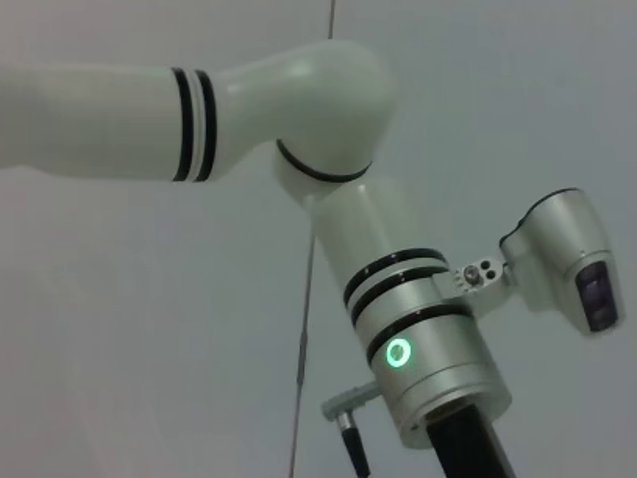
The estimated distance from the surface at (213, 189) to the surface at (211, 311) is 9.8 cm.
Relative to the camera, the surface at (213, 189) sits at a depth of 76.8 cm.
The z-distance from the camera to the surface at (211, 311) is 77.0 cm.
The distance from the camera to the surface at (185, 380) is 76.8 cm.
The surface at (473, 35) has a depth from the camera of 80.0 cm.
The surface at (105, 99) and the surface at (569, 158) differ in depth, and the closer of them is the surface at (105, 99).
